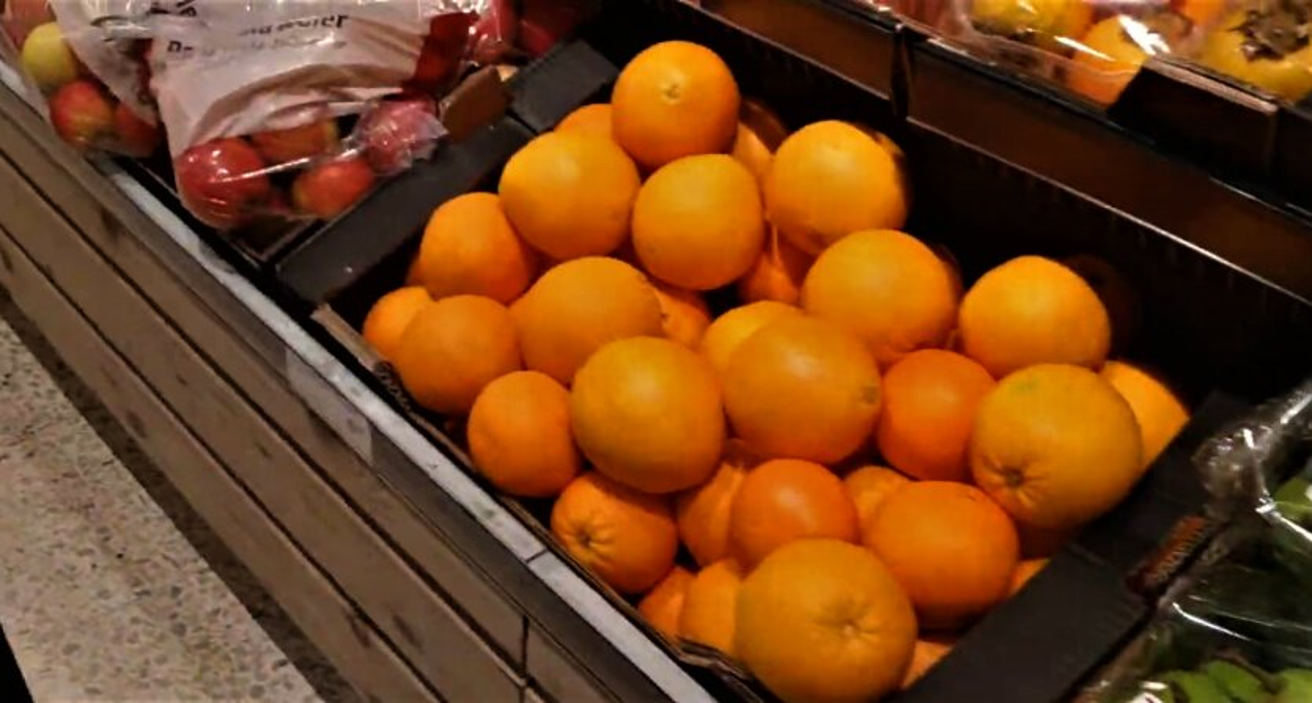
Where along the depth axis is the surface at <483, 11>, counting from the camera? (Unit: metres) 1.420 metres
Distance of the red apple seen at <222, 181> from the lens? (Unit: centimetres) 133.7 centimetres
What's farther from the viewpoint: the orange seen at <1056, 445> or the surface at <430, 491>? The surface at <430, 491>
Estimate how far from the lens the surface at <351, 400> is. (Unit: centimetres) 124.7 centimetres
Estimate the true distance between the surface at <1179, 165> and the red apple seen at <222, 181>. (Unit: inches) 23.7 inches
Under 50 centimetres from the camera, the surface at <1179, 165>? No
